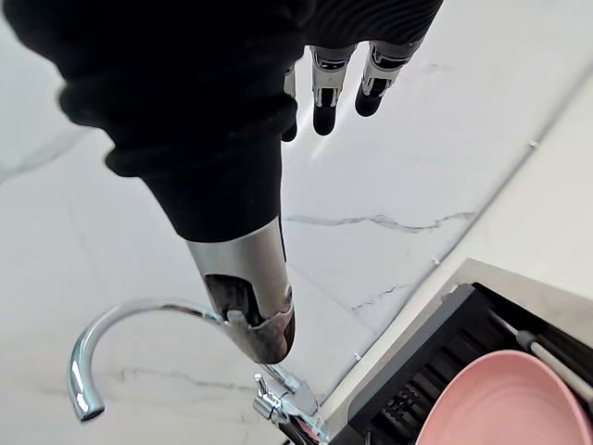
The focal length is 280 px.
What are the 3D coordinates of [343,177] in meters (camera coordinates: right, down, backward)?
(0.090, -0.094, -0.481)

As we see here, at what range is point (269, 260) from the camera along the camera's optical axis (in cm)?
7.3

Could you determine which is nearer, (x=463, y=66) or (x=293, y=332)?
(x=293, y=332)

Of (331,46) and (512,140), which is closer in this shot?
(331,46)

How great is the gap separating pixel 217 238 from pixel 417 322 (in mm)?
476

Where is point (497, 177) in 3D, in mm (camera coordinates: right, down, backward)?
(338, -90, -463)

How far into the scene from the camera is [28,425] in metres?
0.412

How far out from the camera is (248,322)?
0.082m

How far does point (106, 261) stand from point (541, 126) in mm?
702

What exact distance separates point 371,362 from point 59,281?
499 millimetres

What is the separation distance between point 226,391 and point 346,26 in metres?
0.551

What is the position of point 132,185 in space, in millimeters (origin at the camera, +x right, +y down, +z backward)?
(-227, -68, -406)

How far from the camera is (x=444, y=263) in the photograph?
48.1 centimetres

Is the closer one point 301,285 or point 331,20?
point 331,20

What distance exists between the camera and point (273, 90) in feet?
0.162

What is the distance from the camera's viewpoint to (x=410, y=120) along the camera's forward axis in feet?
1.542

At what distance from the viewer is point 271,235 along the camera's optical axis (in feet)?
0.226

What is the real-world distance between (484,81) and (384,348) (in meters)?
0.473

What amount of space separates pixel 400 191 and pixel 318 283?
0.217m

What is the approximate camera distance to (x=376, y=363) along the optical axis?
1.534ft

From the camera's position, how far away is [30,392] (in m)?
0.409
